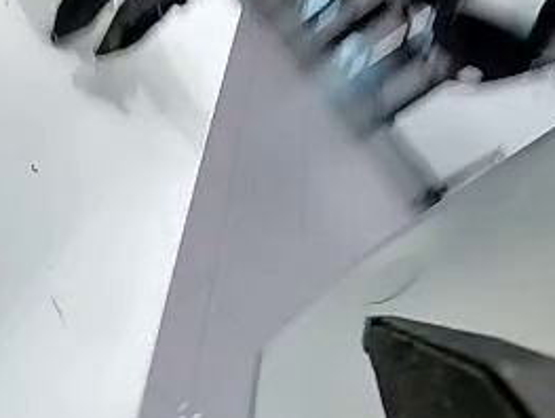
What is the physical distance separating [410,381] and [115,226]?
23.4 cm

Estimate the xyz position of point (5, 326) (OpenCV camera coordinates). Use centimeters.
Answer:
(-9.4, 4.0, 20.8)

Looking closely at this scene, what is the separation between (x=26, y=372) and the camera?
20.3 centimetres

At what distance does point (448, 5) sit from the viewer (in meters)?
0.449

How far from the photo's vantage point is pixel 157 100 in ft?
1.436

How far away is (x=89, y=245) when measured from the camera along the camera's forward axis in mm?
277

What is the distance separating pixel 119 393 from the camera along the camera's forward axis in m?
0.240

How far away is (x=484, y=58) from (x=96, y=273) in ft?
0.995

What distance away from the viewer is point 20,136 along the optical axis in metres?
0.280

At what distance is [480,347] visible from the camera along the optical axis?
80 mm

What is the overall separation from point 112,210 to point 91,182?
17mm

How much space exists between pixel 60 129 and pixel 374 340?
24.8cm

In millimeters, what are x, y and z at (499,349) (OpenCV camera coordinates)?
(25, 16, 79)

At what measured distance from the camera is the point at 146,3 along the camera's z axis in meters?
0.384

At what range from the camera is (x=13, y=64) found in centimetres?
30.9

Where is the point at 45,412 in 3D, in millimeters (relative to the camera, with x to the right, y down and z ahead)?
(-77, 69, 200)
